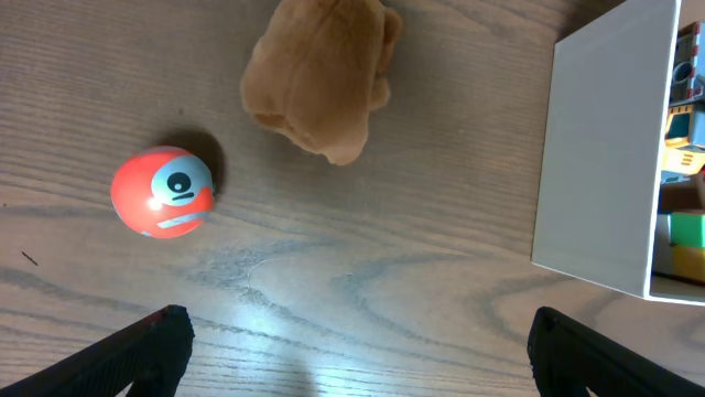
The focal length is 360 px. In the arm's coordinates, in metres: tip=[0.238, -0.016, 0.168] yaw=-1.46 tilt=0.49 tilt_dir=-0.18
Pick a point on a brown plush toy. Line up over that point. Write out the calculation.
Brown plush toy: at (314, 86)
Going straight down, the gripper lands at: (320, 244)
Offset right in the picture ≈ -0.008 m
Offset up in the picture ≈ 0.098 m
Picture right, in the arm's axes = (cos(yaw), sin(yaw)) = (cos(-1.46), sin(-1.46)) = (0.111, -0.994)
Picture up, in the arm's axes = (-sin(yaw), cos(yaw)) = (0.994, 0.111)
Move = offset right * picture right + offset up * picture up = -0.008 * (0.111, -0.994) + 0.098 * (0.994, 0.111) = (0.097, 0.019) m
Goal = tip + move = (0.238, -0.016) + (0.097, 0.019) = (0.335, 0.003) m
Length of the move = sqrt(0.097^2 + 0.019^2) = 0.099 m
Lined up already (within 0.02 m)? 0.099 >= 0.02, so no
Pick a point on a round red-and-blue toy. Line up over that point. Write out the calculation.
Round red-and-blue toy: at (162, 191)
Going straight down, the gripper lands at: (320, 244)
Offset right in the picture ≈ -0.094 m
Offset up in the picture ≈ 0.038 m
Picture right, in the arm's axes = (cos(yaw), sin(yaw)) = (cos(-1.46), sin(-1.46)) = (0.111, -0.994)
Picture up, in the arm's axes = (-sin(yaw), cos(yaw)) = (0.994, 0.111)
Move = offset right * picture right + offset up * picture up = -0.094 * (0.111, -0.994) + 0.038 * (0.994, 0.111) = (0.027, 0.098) m
Goal = tip + move = (0.238, -0.016) + (0.027, 0.098) = (0.265, 0.082) m
Length of the move = sqrt(0.027^2 + 0.098^2) = 0.102 m
Lined up already (within 0.02 m)? 0.102 >= 0.02, so no
